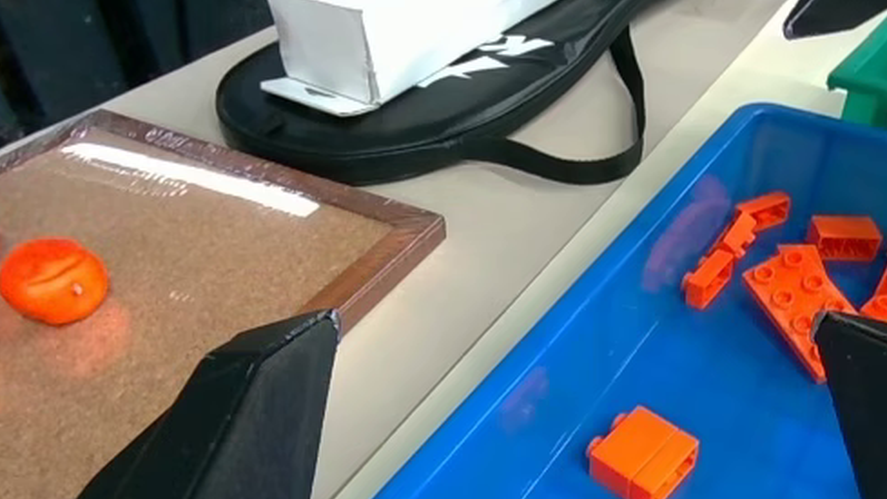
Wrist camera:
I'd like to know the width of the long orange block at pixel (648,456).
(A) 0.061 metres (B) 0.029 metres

(B)

